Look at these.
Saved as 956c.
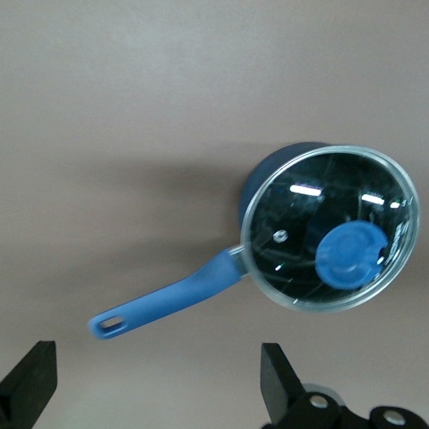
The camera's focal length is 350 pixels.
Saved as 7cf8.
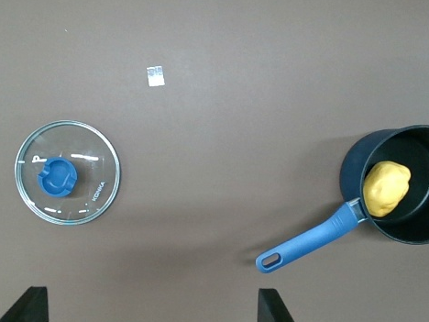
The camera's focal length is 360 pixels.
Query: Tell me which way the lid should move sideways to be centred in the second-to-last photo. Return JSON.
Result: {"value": "left"}
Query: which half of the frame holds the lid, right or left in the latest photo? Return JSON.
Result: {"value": "left"}
